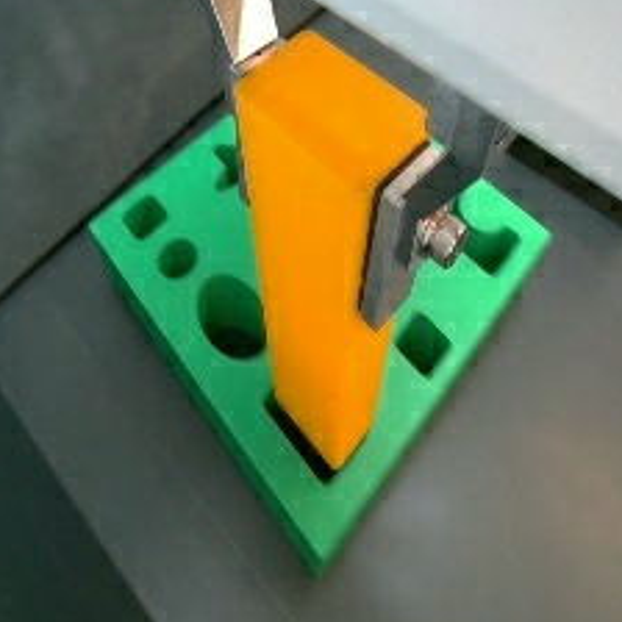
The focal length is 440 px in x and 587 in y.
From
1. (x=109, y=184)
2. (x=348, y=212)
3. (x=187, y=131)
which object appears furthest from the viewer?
(x=187, y=131)

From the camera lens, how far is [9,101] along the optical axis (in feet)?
1.046

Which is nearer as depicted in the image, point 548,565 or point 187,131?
point 548,565

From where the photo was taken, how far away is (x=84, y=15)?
0.348 m

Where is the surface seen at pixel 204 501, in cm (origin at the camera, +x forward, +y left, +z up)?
(26.6, 6.7, -8.9)

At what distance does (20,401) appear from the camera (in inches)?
11.44

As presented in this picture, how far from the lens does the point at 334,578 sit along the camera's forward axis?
9.82 inches

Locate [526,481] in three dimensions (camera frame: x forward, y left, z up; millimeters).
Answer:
(278, -136, -81)

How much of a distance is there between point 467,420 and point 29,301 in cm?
33.1

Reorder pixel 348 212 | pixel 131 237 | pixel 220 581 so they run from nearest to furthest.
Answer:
pixel 348 212
pixel 220 581
pixel 131 237

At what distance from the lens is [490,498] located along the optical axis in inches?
10.74

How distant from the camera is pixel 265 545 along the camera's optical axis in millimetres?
256

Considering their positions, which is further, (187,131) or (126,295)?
(187,131)

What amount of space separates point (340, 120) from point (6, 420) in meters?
0.273

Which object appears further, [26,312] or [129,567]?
[26,312]

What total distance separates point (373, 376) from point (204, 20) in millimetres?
346

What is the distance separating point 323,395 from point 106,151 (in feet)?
0.935

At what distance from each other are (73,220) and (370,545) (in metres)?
0.298

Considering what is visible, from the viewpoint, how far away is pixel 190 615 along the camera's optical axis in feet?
0.783

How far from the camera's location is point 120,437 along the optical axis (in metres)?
0.282

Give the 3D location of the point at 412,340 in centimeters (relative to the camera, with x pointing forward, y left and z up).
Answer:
(28.9, -6.6, -1.5)

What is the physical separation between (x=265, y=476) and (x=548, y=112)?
0.626ft

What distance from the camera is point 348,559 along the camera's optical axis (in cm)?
25.5
